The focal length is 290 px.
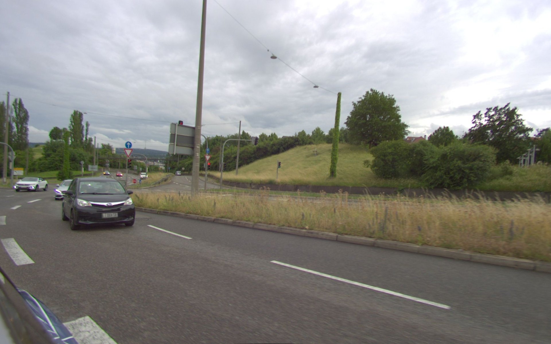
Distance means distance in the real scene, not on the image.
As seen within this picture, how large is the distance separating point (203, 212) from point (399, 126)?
41.4 m

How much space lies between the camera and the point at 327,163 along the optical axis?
142 ft

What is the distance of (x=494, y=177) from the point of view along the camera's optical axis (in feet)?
85.2

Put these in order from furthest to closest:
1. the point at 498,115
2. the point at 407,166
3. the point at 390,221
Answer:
1. the point at 498,115
2. the point at 407,166
3. the point at 390,221

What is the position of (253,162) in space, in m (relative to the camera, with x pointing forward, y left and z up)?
(71.30, 4.36, 2.03)

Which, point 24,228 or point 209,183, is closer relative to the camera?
point 24,228

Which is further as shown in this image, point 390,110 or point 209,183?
point 209,183

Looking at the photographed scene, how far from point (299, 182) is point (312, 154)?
15699mm

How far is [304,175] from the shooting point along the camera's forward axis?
40539 mm

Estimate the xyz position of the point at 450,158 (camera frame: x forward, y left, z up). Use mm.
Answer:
(26044, -16319, 1102)

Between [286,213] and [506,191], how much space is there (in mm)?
22122

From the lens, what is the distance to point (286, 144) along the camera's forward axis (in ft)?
223

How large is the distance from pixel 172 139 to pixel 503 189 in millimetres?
25452

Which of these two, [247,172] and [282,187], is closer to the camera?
[282,187]

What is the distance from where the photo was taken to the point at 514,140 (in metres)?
47.0

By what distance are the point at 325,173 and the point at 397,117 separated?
1656 centimetres

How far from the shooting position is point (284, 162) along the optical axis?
5335cm

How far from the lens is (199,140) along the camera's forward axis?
51.4 feet

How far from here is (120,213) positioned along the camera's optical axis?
31.3 feet

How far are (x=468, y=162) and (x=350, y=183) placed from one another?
36.2ft

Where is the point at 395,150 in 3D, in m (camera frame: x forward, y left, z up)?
(29.61, -12.84, 2.08)

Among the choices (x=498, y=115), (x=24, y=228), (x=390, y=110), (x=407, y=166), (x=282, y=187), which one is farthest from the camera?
(x=498, y=115)

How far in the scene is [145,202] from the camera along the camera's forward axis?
1465 cm
